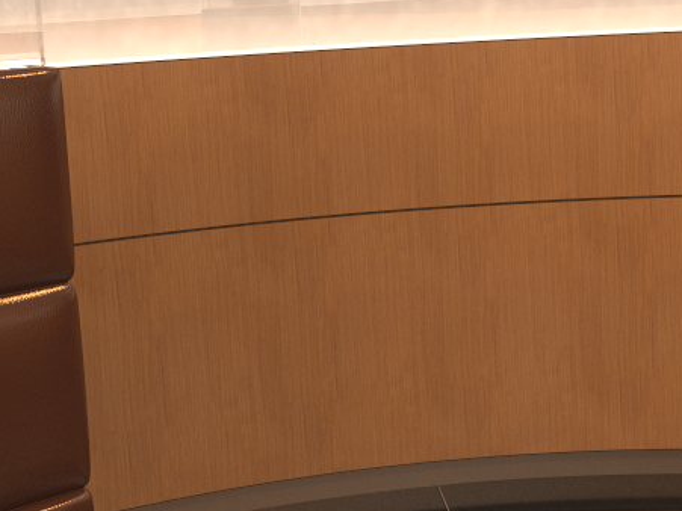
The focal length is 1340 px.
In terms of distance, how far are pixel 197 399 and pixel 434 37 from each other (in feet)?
4.38

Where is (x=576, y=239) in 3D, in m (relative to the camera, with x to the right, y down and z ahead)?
(0.75, -0.05, 4.28)

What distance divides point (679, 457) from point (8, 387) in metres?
2.42

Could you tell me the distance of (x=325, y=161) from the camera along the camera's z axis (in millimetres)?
4130

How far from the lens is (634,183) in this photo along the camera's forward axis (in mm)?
4243

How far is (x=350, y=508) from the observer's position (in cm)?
431

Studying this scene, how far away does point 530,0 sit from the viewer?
13.6 ft

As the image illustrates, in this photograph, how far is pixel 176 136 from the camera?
156 inches

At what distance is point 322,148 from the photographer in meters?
4.12

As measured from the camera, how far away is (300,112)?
161 inches

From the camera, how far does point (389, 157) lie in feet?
13.7

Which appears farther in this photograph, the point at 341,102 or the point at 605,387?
the point at 605,387

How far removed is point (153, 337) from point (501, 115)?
1276mm

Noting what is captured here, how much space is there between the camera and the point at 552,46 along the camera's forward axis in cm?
416

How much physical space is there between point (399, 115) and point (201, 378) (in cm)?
102

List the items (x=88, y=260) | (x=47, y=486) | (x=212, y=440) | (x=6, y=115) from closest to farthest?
(x=6, y=115) < (x=47, y=486) < (x=88, y=260) < (x=212, y=440)

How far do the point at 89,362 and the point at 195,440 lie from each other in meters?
0.43

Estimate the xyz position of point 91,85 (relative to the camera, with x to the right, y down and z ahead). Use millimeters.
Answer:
(-722, -492, 3840)

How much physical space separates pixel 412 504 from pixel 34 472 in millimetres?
1623

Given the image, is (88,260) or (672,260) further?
(672,260)

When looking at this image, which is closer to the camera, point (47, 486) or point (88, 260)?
point (47, 486)

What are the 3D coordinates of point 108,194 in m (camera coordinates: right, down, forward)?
(-0.68, -0.18, 3.92)

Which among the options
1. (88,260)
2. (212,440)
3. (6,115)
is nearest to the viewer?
(6,115)
